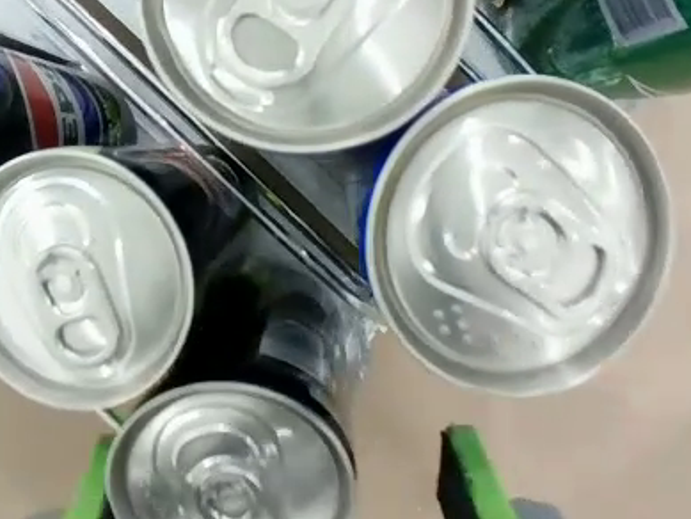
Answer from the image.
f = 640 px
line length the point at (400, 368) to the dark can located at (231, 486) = 13.6cm.
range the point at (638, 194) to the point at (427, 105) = 3.9cm.
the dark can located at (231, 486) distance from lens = 12.4cm.
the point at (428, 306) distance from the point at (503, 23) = 14.4cm.
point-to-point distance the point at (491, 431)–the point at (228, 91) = 20.6cm.
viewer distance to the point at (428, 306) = 10.2cm.
